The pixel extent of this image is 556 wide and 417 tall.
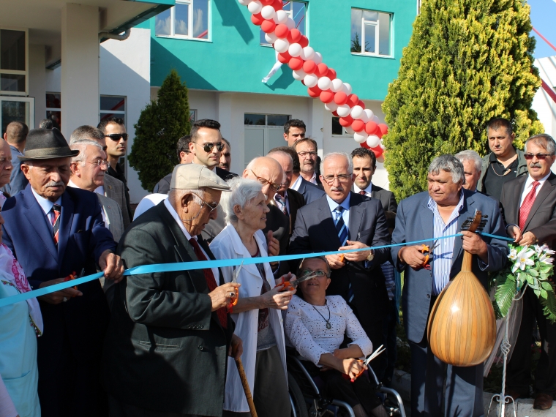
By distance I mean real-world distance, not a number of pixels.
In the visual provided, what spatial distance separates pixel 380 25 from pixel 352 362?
18384 mm

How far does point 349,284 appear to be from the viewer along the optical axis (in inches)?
184

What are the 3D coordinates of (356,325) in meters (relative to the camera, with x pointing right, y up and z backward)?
(0.61, -0.92, -4.43)

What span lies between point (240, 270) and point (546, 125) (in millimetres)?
19489

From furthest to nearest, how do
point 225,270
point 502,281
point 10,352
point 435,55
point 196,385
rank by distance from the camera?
1. point 435,55
2. point 502,281
3. point 225,270
4. point 196,385
5. point 10,352

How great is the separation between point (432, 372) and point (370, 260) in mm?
1007

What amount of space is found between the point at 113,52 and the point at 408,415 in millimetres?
12387

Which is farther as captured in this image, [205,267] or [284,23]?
[284,23]

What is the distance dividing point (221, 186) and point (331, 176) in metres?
1.81

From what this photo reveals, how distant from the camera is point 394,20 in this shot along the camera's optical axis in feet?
67.0

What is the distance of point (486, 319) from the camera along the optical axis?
3973 mm

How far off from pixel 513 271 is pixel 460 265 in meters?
0.42

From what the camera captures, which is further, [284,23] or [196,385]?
[284,23]

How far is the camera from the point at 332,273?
4711mm

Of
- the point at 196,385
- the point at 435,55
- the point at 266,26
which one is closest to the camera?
the point at 196,385

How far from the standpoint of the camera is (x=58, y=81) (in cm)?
1320

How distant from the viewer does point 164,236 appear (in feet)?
9.84

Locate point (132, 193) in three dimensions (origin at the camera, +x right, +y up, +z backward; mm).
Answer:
(-4139, 427, -16172)

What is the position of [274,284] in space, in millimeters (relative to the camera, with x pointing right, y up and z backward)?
(-23, -518, -3883)

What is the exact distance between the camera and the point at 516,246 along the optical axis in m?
4.65

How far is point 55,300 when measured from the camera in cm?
307

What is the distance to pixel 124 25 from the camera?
1003 centimetres

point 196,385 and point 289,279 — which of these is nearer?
point 196,385
